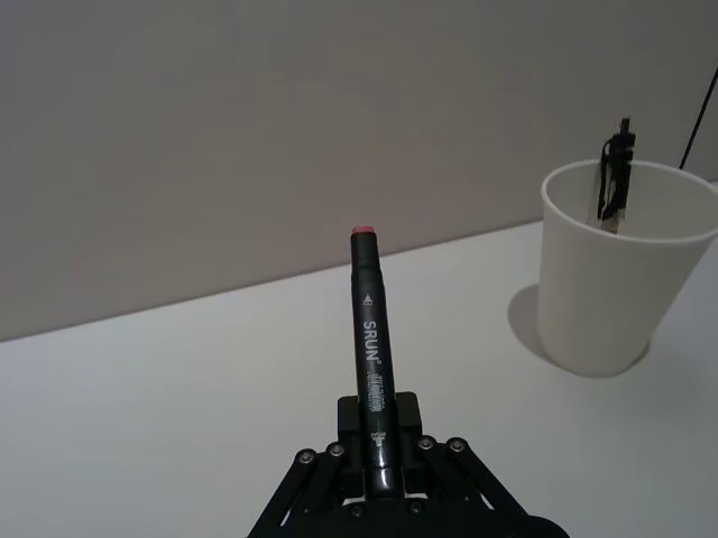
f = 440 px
[INFO] the white paper cup at pixel (611, 280) depth (from camera): 0.217 meters
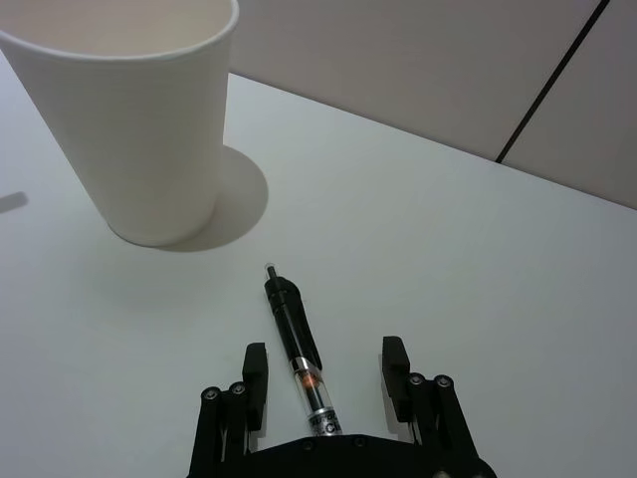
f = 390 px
[INFO] the spot at (47, 316) depth (from camera): 0.182 meters
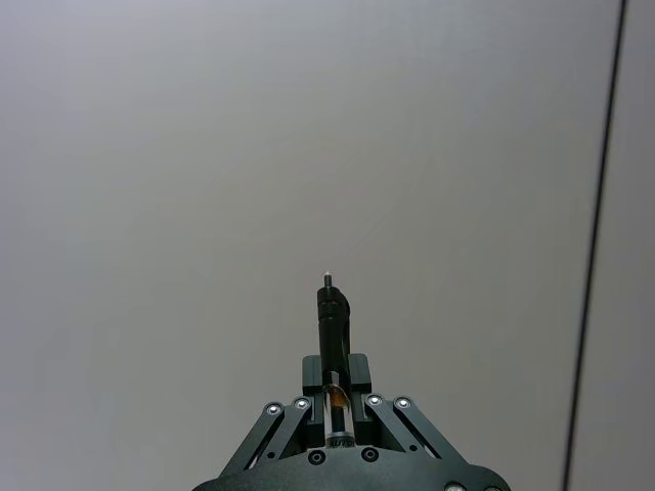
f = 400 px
[INFO] the slim black pen at pixel (331, 320) depth (from camera): 0.161 meters
